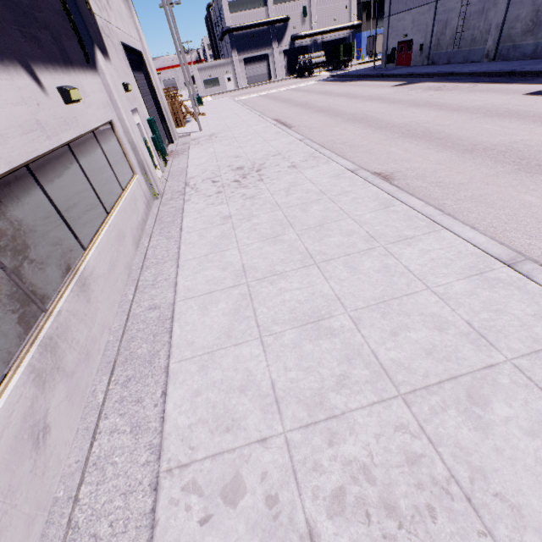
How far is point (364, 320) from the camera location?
11.9 feet

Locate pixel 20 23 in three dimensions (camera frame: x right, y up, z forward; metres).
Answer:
(-3.92, 3.88, 4.24)

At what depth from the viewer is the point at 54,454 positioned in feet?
9.14

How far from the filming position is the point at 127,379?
3.68m

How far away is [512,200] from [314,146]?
6.85m

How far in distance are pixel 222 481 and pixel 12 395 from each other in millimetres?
2100

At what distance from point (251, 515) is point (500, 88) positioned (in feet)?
70.9

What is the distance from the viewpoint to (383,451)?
2.44 meters

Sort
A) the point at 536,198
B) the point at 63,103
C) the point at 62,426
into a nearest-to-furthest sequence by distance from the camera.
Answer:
the point at 62,426 < the point at 63,103 < the point at 536,198

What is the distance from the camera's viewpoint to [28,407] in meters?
2.64

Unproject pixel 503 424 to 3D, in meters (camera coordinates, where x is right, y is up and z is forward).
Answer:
(2.10, -1.39, 2.45)

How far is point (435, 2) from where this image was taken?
1016 inches

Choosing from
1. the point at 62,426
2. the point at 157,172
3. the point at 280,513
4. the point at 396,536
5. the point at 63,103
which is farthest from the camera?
the point at 157,172

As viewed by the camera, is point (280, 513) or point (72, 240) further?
point (72, 240)

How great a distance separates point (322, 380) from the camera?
10.0 ft

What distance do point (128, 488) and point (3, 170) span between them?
12.2 feet

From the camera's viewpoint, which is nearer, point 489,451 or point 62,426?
point 489,451

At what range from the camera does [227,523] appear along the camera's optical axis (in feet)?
7.31

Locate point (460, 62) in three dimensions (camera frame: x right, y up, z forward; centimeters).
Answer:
(1761, 1943, 2522)

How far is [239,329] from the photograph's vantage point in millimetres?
3863

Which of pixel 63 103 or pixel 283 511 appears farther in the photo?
pixel 63 103

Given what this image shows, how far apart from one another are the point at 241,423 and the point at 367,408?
4.27ft

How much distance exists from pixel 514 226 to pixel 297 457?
18.7 feet
